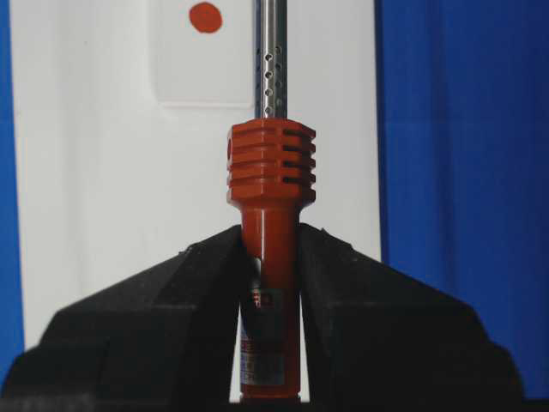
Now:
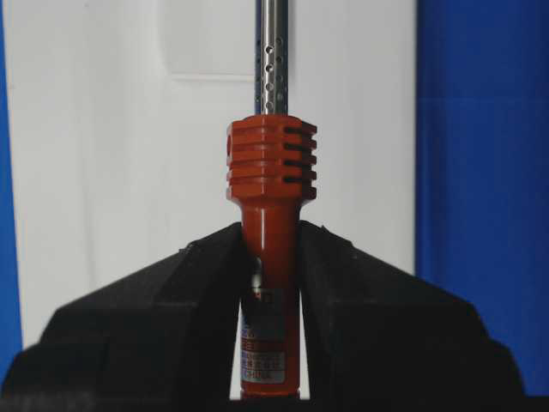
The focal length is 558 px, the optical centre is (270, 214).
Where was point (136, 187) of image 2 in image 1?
[129, 201]
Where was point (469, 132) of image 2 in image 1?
[427, 151]
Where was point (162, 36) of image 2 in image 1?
[152, 67]
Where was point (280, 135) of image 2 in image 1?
moved
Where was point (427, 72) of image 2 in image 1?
[388, 98]
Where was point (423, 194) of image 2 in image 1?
[387, 206]
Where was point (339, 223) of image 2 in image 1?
hidden
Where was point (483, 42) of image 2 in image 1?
[437, 72]
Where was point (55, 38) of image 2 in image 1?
[57, 69]
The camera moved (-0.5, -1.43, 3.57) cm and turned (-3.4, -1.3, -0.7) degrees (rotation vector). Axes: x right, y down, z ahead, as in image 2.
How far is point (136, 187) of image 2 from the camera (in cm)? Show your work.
Match in image 1: (129, 201)
Lens distortion: small
Corrected for the turn = (129, 201) rotated by (3.4, 1.3, 0.7) degrees = (142, 166)
Parallax in y = 166 - 187 = -21 px
Pixels from centre = 166 - 214 = -48 px
Depth = (focal length * move down - pixels from centre * move ahead) / parallax = (558 * (-1.43) - (-48) * 3.57) / (-21) = (-797.94 - (-171.36)) / (-21) = -626.58 / (-21) = 29.8 cm
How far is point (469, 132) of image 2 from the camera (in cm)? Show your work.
Match in image 1: (427, 151)
Lens distortion: small
Corrected for the turn = (427, 151) rotated by (3.4, 1.3, 0.7) degrees = (443, 119)
Parallax in x = 443 - 469 = -26 px
Pixels from centre = 443 - 270 = 173 px
Depth = (focal length * move right - pixels from centre * move ahead) / parallax = (558 * (-0.5) - 173 * 3.57) / (-26) = (-279 - 617.61) / (-26) = -896.61 / (-26) = 34.5 cm
